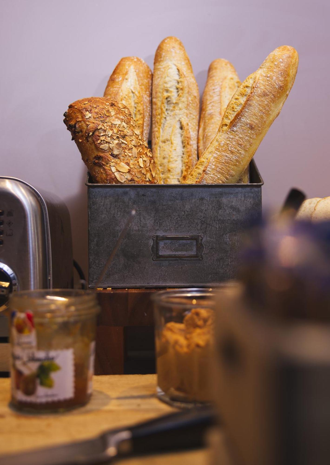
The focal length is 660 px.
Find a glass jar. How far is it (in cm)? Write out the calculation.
Location: (52, 348)
Endpoints: (47, 411), (56, 289)
Span in the image = √((56 − 47)² + (411 − 289)²) = 122 px
Physical span ≈ 11.1 cm
Depth = focal length × physical span / span in the image = 660 × 11.1 / 122 = 60.0 cm
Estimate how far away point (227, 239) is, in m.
0.855
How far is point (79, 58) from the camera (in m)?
1.133
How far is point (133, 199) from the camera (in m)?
0.847
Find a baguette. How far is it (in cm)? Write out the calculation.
Location: (174, 112)
Endpoints: (173, 37), (175, 182)
Span in the image = √((175 − 173)² + (182 − 37)²) = 145 px
Physical span ≈ 23.1 cm
Depth = focal length × physical span / span in the image = 660 × 23.1 / 145 = 105.1 cm
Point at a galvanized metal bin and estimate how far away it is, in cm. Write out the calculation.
Location: (169, 232)
Endpoints: (88, 244), (260, 215)
Span in the image = √((260 − 88)² + (244 − 215)²) = 174 px
Physical span ≈ 22.3 cm
Depth = focal length × physical span / span in the image = 660 × 22.3 / 174 = 84.6 cm
